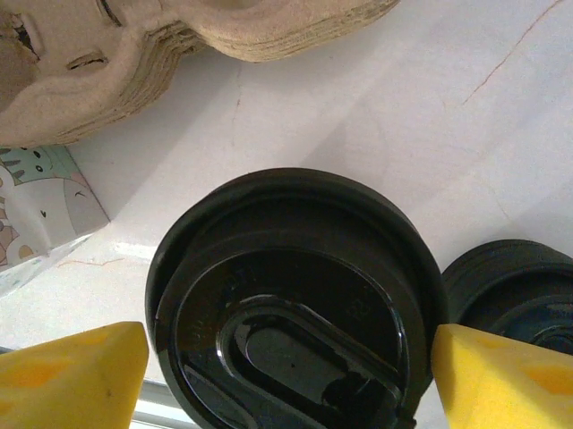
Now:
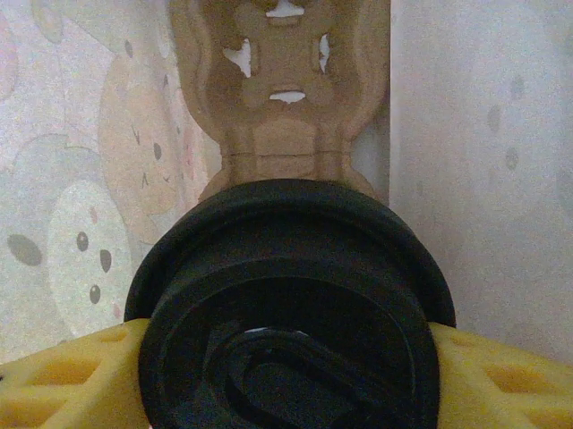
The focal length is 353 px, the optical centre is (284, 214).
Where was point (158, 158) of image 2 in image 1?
out of view
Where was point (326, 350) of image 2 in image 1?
moved
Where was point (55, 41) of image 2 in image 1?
out of view
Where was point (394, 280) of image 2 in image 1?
on the gripper
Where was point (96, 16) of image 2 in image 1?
out of view
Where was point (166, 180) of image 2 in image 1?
out of view
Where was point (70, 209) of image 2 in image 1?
out of view
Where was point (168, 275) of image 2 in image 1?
on the gripper
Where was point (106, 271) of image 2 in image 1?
out of view
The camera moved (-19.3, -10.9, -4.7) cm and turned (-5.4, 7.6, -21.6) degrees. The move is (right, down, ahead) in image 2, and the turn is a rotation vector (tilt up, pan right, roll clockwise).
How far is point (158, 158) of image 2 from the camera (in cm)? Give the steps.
In image 1: out of view, so can't triangulate
Estimated depth ~ 15.3 cm
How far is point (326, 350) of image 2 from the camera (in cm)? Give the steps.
In image 1: it moved, so can't triangulate
Estimated depth ~ 7.3 cm
